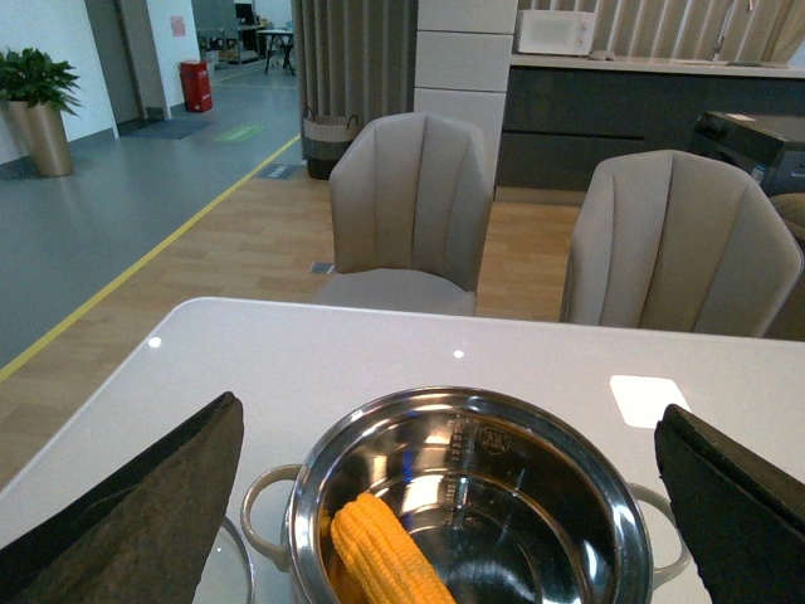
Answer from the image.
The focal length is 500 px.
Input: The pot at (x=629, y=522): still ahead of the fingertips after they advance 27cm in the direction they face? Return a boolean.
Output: False
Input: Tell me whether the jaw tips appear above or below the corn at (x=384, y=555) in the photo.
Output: Above.
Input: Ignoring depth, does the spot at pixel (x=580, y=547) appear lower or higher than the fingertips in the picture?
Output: Lower.
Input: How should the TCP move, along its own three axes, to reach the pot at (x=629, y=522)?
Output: 147mm right, 226mm down, 144mm forward.
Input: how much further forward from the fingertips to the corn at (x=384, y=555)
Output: About 132mm.
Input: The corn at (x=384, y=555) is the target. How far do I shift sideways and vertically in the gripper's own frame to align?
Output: 20mm left, 243mm down.
